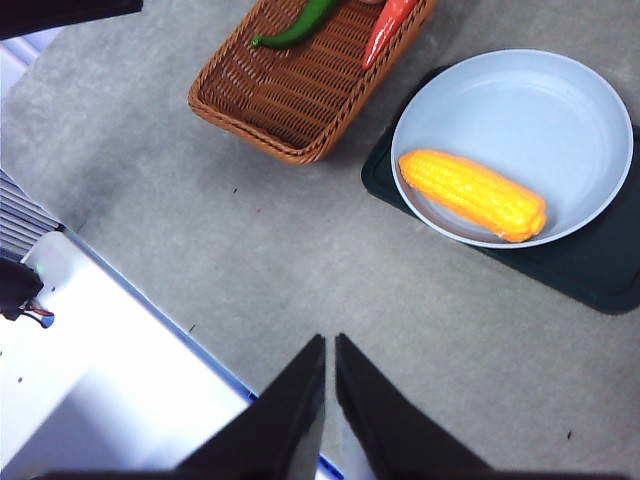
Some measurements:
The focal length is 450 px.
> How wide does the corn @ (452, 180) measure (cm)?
Roughly 4.6cm
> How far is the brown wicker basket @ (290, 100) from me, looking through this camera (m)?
Roughly 0.531m
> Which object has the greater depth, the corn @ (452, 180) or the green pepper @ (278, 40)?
The green pepper
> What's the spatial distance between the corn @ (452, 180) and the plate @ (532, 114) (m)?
Roughly 0.117m
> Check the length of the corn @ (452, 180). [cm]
Roughly 13.4cm
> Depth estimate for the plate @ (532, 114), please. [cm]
Roughly 42.9cm
